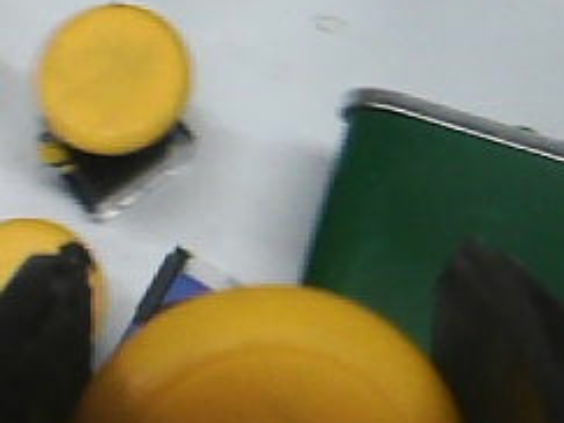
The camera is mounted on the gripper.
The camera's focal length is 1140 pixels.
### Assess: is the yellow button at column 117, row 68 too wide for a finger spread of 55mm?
No

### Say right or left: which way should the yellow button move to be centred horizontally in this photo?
right

